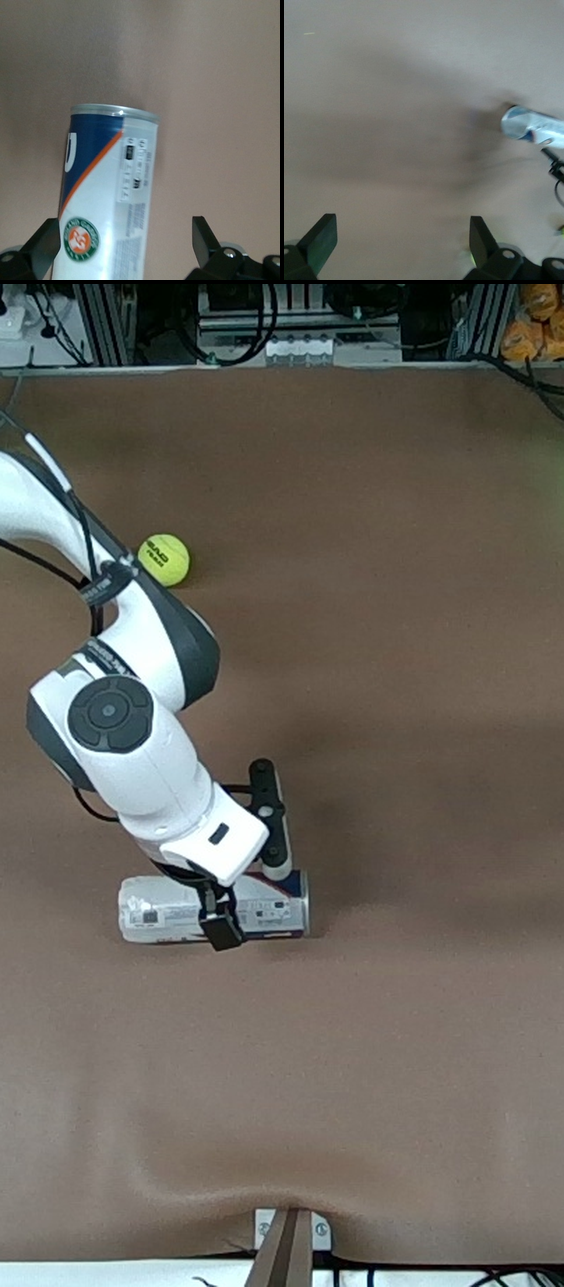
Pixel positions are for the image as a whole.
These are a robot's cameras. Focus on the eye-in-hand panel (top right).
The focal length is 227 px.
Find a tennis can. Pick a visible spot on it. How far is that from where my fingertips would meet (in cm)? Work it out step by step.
Where the fingertips would meet: at (403, 227), depth ≈ 16.4 cm
Tennis can: at (541, 129), depth ≈ 48.1 cm
Forward = object depth - fingertip depth = 48.1 - 16.4 = 31.7 cm
Right of the fingertips ≈ 27.7 cm
Down from the fingertips ≈ -8.9 cm
Distance = √(forward² + right² + down²) = √(31.7² + 27.7² + (-8.9)²) = 43.0 cm
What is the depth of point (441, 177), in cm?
56.5
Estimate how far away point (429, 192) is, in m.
0.57
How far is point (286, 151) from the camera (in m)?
0.40
